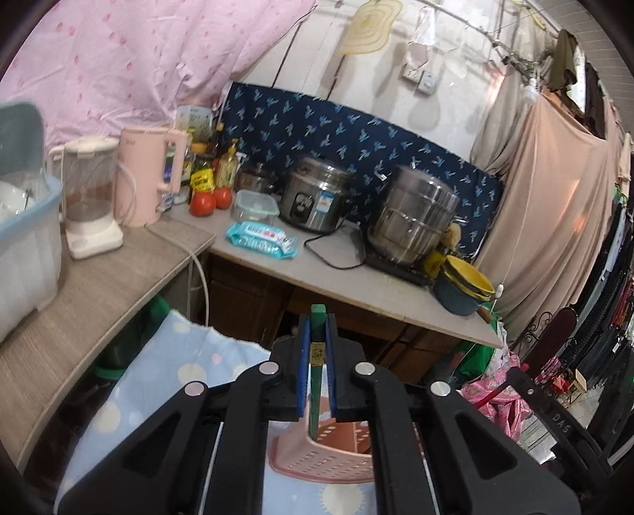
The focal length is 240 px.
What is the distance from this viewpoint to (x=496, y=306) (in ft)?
3.759

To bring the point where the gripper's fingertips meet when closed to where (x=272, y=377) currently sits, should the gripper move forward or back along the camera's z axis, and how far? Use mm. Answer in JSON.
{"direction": "back", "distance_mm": 56}

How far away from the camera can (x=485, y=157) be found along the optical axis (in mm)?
972

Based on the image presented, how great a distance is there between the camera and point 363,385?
7.2 centimetres

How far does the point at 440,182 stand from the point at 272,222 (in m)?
0.589

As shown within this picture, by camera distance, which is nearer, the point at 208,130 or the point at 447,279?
the point at 447,279

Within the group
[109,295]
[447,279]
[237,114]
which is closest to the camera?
[109,295]

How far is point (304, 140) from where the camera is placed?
3.337ft

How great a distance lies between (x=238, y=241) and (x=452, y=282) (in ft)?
2.301

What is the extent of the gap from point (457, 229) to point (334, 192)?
0.539m

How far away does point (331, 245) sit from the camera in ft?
2.860

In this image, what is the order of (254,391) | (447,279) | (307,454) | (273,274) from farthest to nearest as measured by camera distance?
1. (447,279)
2. (273,274)
3. (307,454)
4. (254,391)

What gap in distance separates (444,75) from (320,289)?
1246mm

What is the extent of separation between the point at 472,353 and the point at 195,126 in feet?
5.065

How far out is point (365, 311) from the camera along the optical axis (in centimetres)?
76.1

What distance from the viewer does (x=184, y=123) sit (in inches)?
30.62

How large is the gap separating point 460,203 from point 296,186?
79.8 centimetres

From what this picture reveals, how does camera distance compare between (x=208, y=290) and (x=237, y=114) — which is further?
(x=237, y=114)

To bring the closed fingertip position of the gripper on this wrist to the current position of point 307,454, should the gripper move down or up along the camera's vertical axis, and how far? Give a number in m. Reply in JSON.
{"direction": "down", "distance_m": 0.160}

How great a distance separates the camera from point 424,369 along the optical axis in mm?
923

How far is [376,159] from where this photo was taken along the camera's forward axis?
3.329 ft

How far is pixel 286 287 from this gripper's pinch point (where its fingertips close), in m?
0.659

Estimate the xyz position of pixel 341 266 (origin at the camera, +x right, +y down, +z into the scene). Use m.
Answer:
(0.076, 0.028, 0.770)

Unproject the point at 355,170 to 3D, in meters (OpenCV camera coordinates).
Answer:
(0.174, -0.395, 1.051)

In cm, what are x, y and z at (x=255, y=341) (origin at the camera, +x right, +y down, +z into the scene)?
(-25.0, 34.1, 92.1)

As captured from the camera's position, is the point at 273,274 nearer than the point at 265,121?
Yes

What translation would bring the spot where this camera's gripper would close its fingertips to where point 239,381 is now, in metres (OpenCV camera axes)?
(-0.026, 0.007, -0.059)
